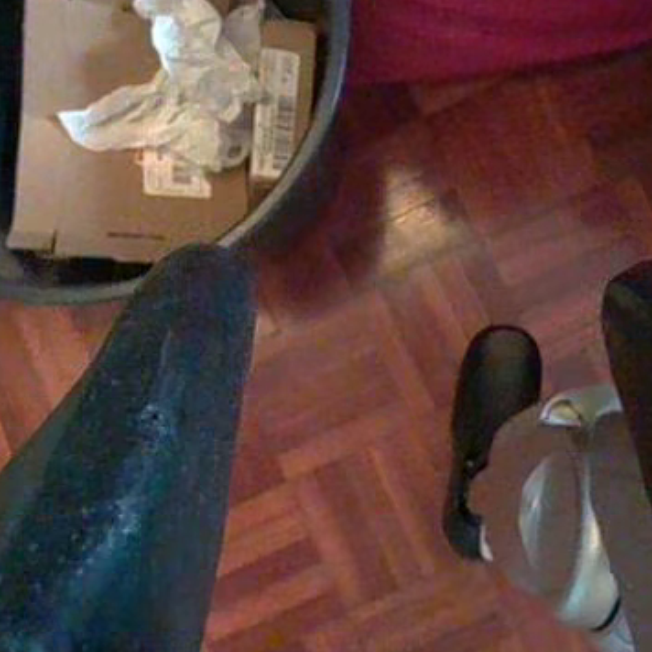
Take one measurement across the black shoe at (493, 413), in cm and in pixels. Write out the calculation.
Physical size ≈ 19.7 cm
Edges: (465, 558), (511, 328)
Apparent size = √((511 - 465)² + (558 - 328)²) = 235 px
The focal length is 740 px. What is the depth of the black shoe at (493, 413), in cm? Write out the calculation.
Depth = focal length · physical size / apparent size = 740 · 19.7 / 235 = 62.0 cm
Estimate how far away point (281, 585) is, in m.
0.649
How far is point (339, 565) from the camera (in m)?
0.646
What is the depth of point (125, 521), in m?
0.057
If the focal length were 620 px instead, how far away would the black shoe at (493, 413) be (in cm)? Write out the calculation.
Depth = focal length · physical size / apparent size = 620 · 19.7 / 235 = 52.0 cm
